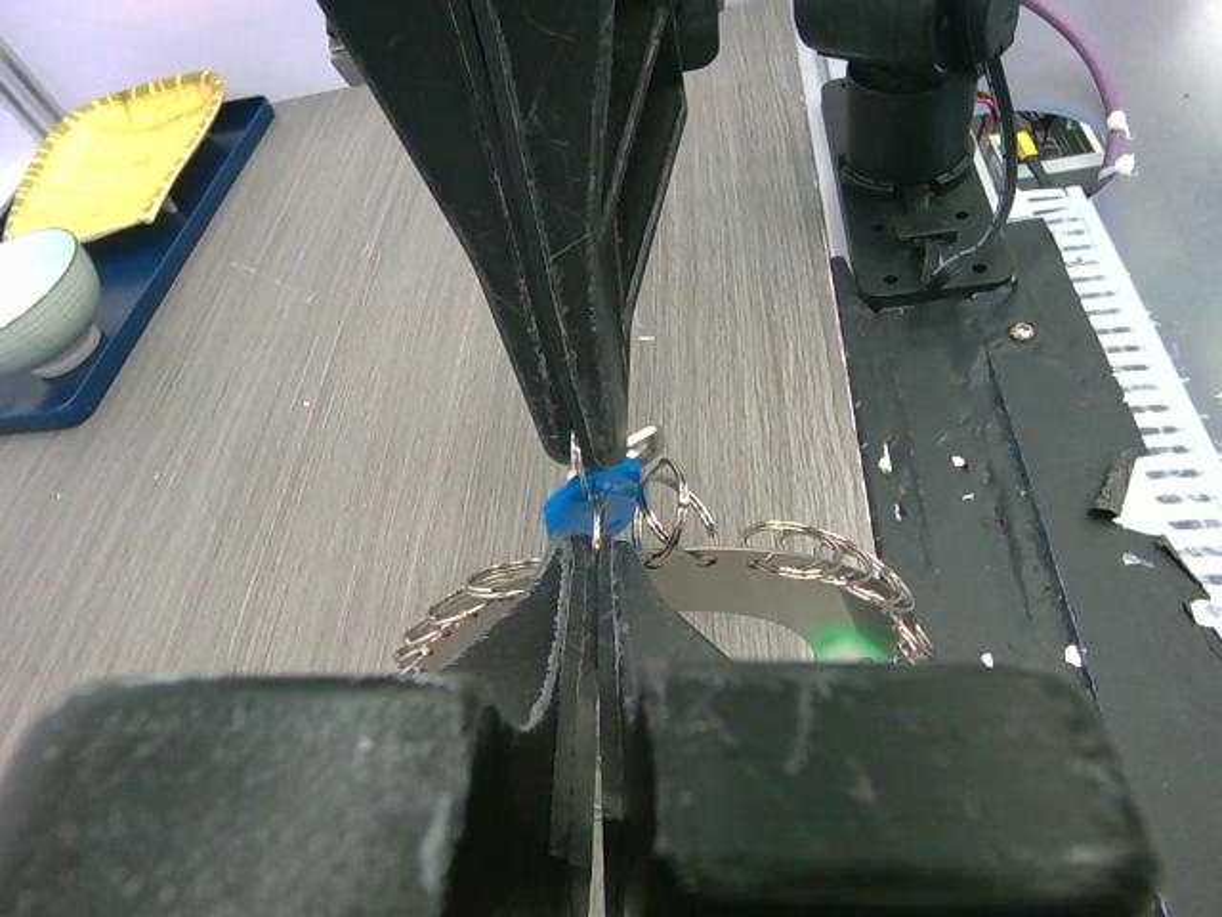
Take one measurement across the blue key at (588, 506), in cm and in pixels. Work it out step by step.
Physical size ≈ 2.0 cm
Edge pixels: (545, 520), (638, 492)
Apparent size = √((638 − 545)² + (520 − 492)²) = 97 px
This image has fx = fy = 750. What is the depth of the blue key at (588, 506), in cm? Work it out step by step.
Distance from the camera = focal length × physical size / apparent size = 750 × 2.0 / 97 = 15.5 cm
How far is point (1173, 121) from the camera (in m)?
0.389
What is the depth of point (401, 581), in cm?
33.4
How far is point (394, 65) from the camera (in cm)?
9.9
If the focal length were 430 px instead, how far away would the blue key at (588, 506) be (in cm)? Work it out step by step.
Distance from the camera = focal length × physical size / apparent size = 430 × 2.0 / 97 = 8.9 cm
